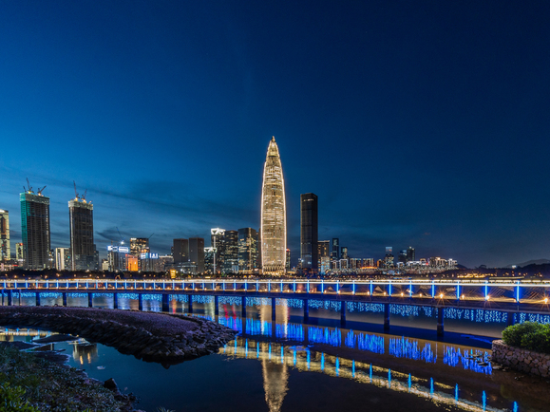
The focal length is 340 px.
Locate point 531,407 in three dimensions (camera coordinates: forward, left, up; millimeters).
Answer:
(12529, -10673, -8476)

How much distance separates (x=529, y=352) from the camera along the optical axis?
15892 millimetres

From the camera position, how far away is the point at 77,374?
1809 centimetres

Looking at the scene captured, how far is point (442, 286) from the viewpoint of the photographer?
1202 inches

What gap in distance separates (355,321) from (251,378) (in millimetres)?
22680

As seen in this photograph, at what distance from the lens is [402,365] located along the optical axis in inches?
758

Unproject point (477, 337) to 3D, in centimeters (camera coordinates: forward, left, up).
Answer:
(2662, -1737, -1147)

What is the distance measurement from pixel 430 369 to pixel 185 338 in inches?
678

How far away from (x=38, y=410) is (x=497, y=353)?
20940 mm

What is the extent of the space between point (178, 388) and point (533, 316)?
1575 inches

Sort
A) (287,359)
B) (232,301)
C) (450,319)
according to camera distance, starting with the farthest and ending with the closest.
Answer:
1. (232,301)
2. (450,319)
3. (287,359)

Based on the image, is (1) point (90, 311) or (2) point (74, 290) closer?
(1) point (90, 311)

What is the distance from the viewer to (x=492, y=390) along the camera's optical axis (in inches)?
571

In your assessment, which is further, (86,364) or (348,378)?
(86,364)

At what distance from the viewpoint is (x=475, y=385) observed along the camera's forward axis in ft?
50.0

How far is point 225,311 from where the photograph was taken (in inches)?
1954

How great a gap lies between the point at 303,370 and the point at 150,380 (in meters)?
8.60

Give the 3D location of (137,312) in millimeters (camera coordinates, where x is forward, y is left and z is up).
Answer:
(34859, 13476, -11166)

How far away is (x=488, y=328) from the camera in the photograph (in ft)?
111

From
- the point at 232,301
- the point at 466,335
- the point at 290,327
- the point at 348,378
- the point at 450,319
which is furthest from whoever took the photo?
the point at 232,301

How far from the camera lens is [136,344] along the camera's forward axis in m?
25.8

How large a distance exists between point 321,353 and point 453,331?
15627 millimetres
